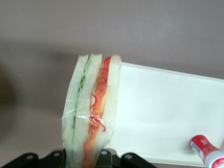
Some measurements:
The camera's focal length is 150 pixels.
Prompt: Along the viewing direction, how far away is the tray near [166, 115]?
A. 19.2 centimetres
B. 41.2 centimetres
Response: B

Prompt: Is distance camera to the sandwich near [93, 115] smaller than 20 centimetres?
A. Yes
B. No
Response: A

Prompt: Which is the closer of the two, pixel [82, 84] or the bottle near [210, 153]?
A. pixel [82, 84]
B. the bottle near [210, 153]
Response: A

